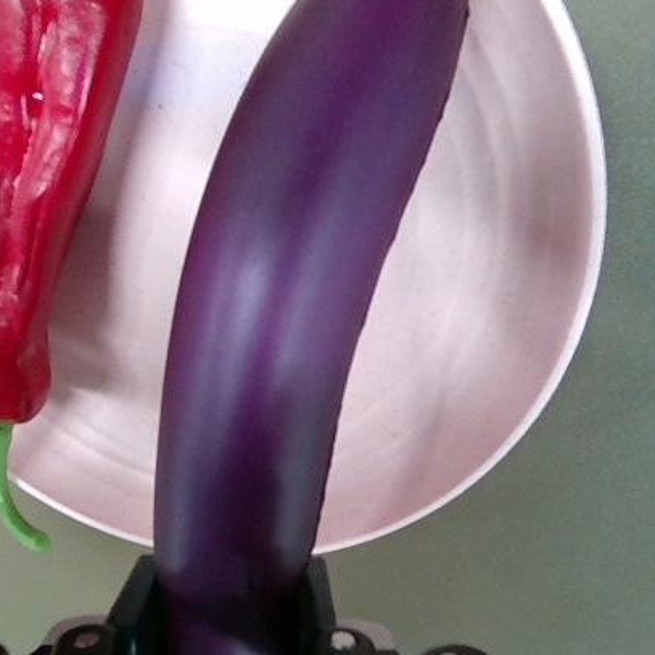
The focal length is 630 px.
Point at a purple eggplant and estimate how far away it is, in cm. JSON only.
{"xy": [280, 325], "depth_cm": 10.7}
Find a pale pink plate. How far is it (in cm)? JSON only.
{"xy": [504, 309], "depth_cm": 16.4}
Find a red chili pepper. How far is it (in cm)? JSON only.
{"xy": [8, 213], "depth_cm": 15.1}
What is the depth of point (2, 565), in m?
0.27
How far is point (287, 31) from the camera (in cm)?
10.4
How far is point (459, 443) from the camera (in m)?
0.18
